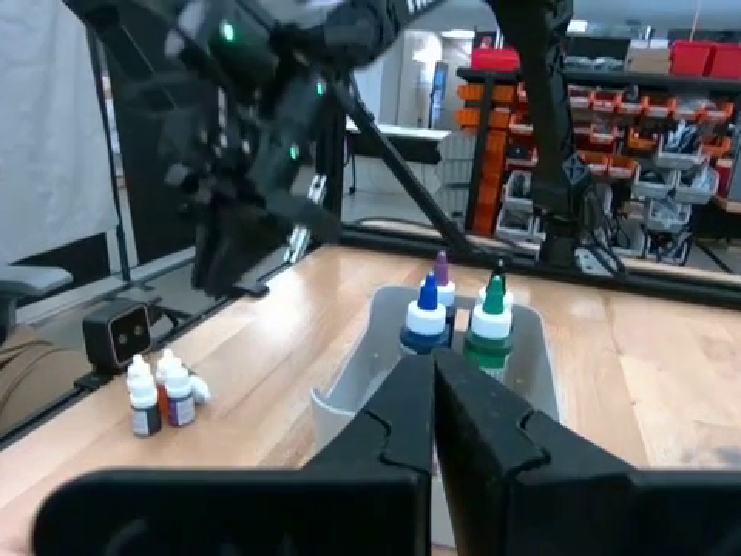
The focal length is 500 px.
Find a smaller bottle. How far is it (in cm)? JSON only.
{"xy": [144, 400], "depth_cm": 33.8}
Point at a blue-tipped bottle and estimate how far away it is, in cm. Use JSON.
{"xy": [426, 331], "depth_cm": 34.7}
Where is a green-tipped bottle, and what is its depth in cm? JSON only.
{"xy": [488, 348], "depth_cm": 34.8}
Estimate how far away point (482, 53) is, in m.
2.444
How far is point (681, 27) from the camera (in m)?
3.606
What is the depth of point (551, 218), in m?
0.710
